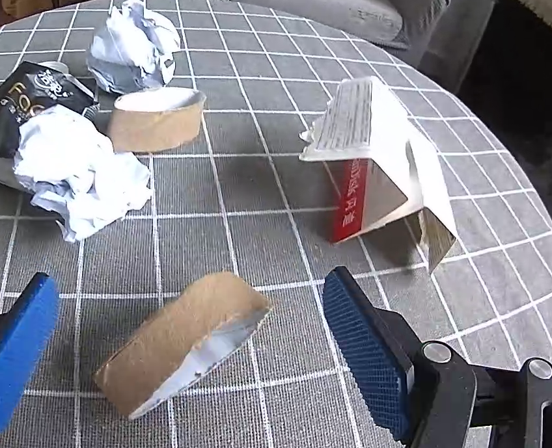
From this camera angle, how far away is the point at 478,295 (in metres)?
0.191

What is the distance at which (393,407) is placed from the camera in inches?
3.02

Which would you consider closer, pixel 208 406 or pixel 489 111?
pixel 208 406

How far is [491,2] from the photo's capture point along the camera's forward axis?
112.1cm

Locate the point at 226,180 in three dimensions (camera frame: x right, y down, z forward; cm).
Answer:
(-2.5, -2.2, 20.2)

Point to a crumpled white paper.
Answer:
(79, 175)

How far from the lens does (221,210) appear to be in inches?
7.43

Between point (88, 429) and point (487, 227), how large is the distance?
232mm

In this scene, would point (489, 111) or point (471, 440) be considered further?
point (489, 111)

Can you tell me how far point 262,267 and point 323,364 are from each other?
5.0cm

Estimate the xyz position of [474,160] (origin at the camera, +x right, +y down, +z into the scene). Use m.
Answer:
(0.150, -0.041, 0.271)

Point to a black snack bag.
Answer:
(25, 117)

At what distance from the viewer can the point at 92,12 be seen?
0.979 feet

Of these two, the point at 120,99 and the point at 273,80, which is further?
the point at 273,80

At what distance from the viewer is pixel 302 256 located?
18.3 cm

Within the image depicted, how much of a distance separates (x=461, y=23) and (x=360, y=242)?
159.2cm

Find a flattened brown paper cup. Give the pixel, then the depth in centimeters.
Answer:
(181, 351), 10.8 centimeters

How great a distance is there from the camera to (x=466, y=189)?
0.245m

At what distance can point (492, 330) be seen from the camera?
7.02 inches

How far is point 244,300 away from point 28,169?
0.088m
